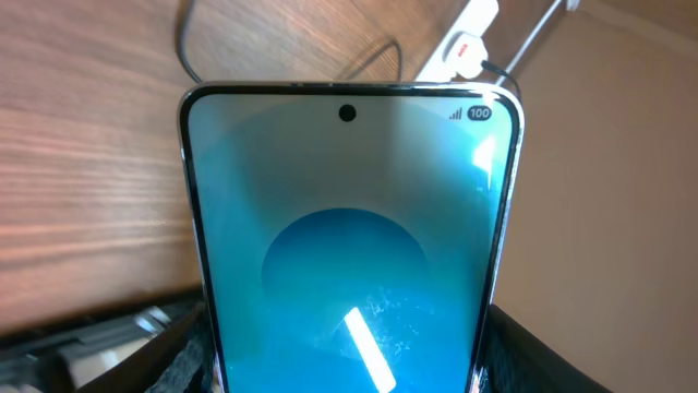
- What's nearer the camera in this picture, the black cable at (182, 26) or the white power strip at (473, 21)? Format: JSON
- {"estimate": "black cable"}
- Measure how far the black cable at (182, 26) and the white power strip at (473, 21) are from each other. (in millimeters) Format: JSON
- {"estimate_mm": 388}
